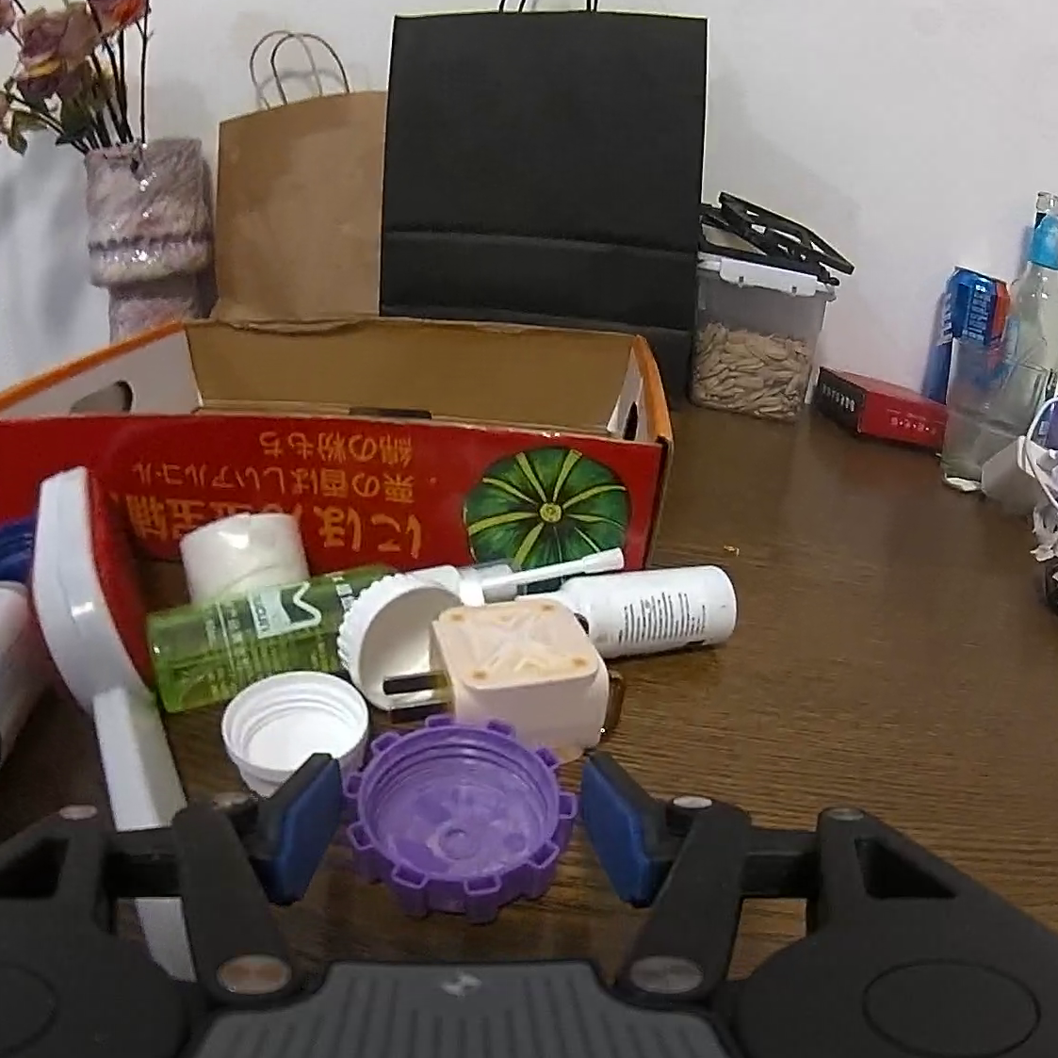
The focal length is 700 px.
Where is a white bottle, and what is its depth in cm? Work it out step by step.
Position in the image: (647, 610)
Edge pixels: (637, 571), (647, 653)
Size in pixels = √((647 - 637)² + (653 - 571)²) = 83 px
Physical size ≈ 2.8 cm
Depth = focal length · physical size / size in pixels = 700 · 2.8 / 83 = 23.6 cm
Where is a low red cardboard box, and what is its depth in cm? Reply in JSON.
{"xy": [412, 440], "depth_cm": 23.9}
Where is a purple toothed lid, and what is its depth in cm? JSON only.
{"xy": [463, 814], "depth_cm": 15.6}
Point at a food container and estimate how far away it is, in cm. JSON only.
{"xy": [756, 313], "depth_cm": 47.9}
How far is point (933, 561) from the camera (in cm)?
31.8
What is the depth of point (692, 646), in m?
0.240
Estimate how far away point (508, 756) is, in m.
0.164
